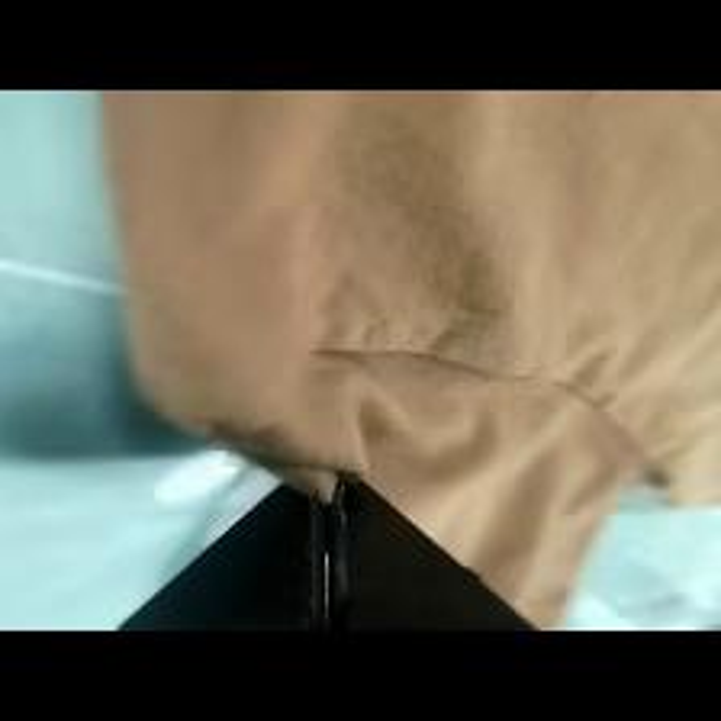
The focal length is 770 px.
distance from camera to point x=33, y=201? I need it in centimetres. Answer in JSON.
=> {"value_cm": 11.4}
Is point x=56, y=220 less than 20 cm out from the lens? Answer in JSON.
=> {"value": true}
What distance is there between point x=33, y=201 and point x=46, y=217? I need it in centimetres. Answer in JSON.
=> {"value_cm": 0.3}
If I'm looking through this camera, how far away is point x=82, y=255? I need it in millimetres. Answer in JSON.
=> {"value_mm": 122}
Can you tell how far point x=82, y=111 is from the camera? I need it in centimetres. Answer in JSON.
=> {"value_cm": 10.9}
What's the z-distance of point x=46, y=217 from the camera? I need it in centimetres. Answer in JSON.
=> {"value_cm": 11.6}
